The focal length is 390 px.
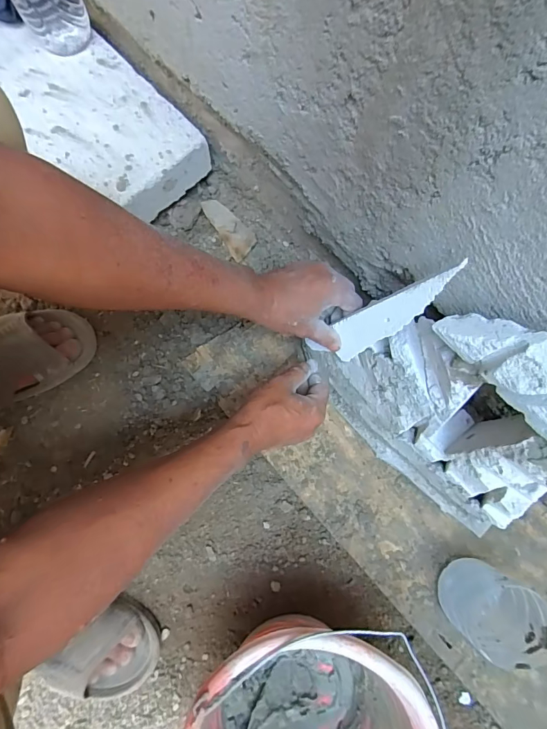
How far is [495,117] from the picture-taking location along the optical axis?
23.6cm

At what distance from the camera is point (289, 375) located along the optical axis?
445 millimetres

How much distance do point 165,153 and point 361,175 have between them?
1.068ft

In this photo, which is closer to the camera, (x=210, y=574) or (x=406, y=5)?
(x=406, y=5)

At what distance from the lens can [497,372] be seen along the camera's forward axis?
1.029 feet

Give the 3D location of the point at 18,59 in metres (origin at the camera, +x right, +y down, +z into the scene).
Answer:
(-0.372, -0.446, 0.573)

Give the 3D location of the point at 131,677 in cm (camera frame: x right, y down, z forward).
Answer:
(-17.0, 37.3, 46.9)

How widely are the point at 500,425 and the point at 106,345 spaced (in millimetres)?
520

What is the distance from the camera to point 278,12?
0.303 meters

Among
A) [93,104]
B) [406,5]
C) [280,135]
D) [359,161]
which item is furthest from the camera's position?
[93,104]

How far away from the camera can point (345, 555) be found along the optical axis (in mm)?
524

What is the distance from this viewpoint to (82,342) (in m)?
0.557

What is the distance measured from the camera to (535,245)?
27.6cm

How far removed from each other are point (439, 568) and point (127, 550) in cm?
41.8

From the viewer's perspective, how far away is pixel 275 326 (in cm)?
41.7

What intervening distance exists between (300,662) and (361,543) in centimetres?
16.5

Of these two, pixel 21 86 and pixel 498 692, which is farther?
pixel 21 86

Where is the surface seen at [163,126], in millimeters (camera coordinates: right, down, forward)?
(-157, -339, 561)

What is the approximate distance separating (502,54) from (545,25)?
23 mm

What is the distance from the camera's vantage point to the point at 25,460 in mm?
541

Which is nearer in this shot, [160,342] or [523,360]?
[523,360]

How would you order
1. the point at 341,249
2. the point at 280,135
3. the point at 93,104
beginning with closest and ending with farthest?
1. the point at 280,135
2. the point at 341,249
3. the point at 93,104

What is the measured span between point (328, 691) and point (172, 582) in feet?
0.781
